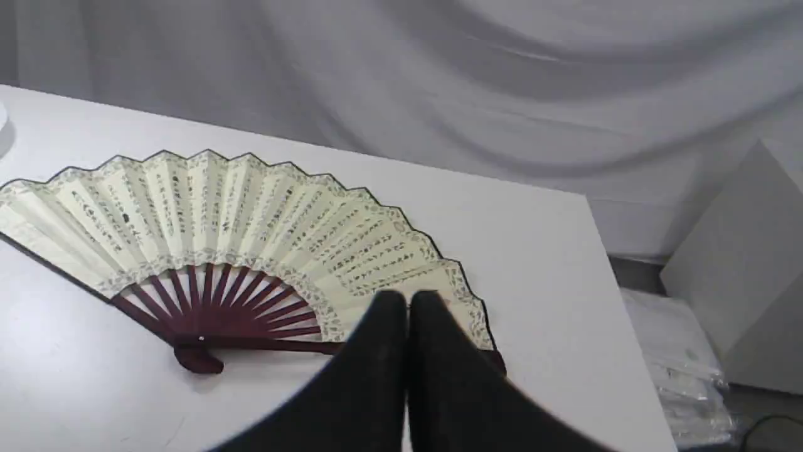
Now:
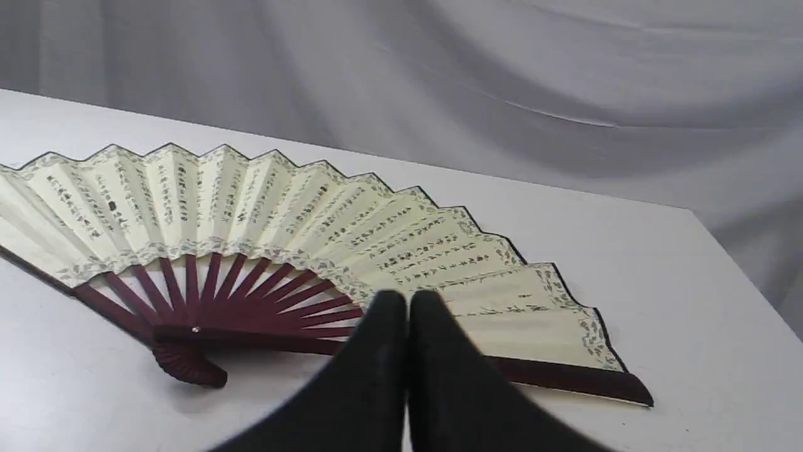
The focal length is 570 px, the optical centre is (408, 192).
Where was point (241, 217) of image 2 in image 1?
[225, 226]
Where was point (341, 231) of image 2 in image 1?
[302, 235]
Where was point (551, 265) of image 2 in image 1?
[457, 263]
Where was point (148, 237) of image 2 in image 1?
[158, 250]
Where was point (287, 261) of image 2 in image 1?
[261, 269]
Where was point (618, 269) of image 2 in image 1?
[511, 259]
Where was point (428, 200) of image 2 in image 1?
[372, 199]
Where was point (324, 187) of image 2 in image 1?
[289, 190]
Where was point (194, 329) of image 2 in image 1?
[201, 337]
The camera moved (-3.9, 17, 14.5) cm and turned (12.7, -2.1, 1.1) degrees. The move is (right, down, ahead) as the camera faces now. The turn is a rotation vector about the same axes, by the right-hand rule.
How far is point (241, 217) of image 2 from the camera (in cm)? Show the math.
Same point in image 1: (225, 226)
Lens distortion: small
With the camera's turn undone = (225, 226) rotated by (-12.7, 2.1, -1.1) degrees = (243, 359)
Disparity in y = 359 - 217 = 142 px
Pixels from centre = 359 - 192 = 167 px
Depth = (focal length * move down - pixels from centre * move ahead) / disparity = (570 * 17 - 167 * 14.5) / 142 = (9690 - 2421.5) / 142 = 7268.5 / 142 = 51.2 cm
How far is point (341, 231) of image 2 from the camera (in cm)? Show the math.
Same point in image 1: (302, 235)
Lens distortion: small
With the camera's turn undone = (302, 235) rotated by (-12.7, 2.1, -1.1) degrees = (322, 368)
Disparity in y = 368 - 231 = 137 px
Pixels from centre = 368 - 192 = 176 px
Depth = (focal length * move down - pixels from centre * move ahead) / disparity = (570 * 17 - 176 * 14.5) / 137 = (9690 - 2552) / 137 = 7138 / 137 = 52.1 cm
